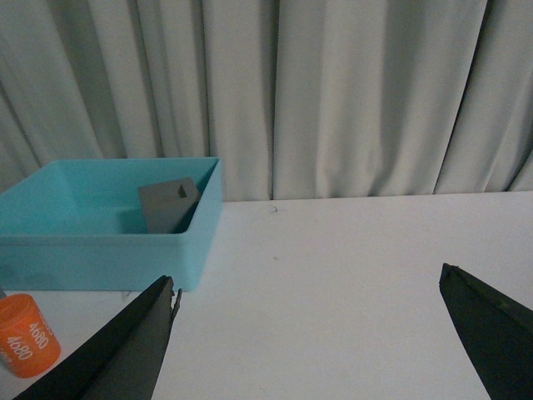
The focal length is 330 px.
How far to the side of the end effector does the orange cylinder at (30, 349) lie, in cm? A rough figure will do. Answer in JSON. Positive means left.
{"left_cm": 25}
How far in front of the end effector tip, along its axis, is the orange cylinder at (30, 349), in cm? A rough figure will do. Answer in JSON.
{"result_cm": 14}
